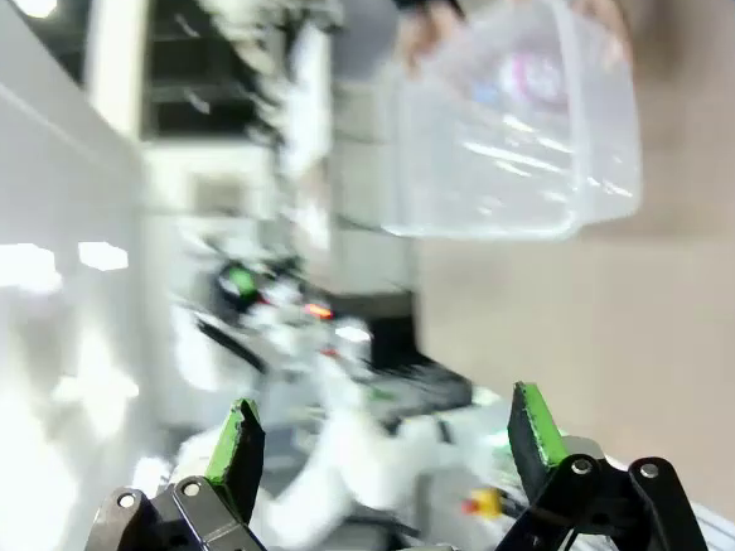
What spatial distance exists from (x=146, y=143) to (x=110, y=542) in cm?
463.1

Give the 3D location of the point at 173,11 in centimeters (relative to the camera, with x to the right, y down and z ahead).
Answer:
(-194.9, -266.7, 378.0)

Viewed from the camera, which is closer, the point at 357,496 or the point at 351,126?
the point at 357,496

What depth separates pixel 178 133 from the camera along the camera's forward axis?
4.063 meters

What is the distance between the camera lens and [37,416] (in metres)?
1.996

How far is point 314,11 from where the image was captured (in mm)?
3756

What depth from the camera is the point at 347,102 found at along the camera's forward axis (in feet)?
11.538

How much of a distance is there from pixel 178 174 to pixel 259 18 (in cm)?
168.0

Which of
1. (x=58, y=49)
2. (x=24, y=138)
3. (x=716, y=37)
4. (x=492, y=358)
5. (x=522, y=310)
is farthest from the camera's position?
(x=58, y=49)

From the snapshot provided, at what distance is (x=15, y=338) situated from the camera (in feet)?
6.367

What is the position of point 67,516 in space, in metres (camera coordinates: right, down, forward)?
(-1.775, 1.393, 2.000)

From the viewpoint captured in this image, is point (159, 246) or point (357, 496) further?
point (159, 246)

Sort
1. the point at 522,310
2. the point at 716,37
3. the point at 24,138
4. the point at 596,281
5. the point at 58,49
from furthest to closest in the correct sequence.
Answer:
1. the point at 58,49
2. the point at 24,138
3. the point at 522,310
4. the point at 596,281
5. the point at 716,37

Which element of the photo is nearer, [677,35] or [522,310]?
[677,35]

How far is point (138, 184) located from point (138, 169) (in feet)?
0.481

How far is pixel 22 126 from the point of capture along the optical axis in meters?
2.110

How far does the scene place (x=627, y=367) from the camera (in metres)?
0.464

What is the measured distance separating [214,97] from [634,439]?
14.818 ft

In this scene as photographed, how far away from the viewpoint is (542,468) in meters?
0.095

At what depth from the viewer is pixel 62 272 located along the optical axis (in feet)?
8.470

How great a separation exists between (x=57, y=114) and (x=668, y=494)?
3566 millimetres

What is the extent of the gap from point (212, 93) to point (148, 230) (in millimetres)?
1469

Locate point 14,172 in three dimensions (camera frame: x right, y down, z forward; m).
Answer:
(-2.060, -0.626, 2.055)
